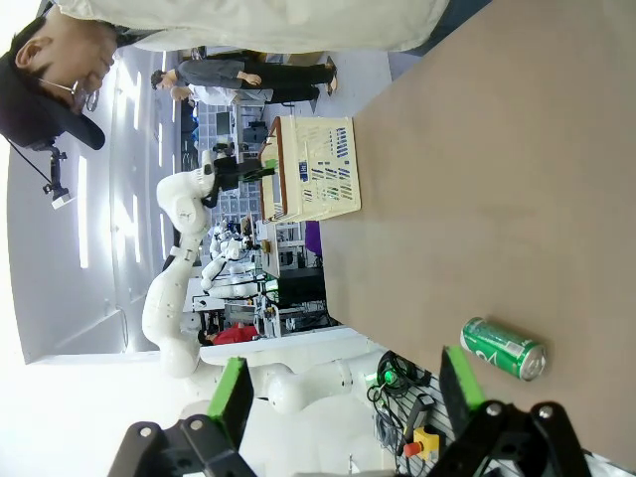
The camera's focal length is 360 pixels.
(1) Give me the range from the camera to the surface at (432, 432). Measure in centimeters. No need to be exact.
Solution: 83 cm
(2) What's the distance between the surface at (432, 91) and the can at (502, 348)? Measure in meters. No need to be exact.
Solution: 0.44 m
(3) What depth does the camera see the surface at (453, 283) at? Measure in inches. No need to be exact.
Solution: 23 in
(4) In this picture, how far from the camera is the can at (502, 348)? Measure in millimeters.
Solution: 408 mm
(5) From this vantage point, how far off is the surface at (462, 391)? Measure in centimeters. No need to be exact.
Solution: 10 cm
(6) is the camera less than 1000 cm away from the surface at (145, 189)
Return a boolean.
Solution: true
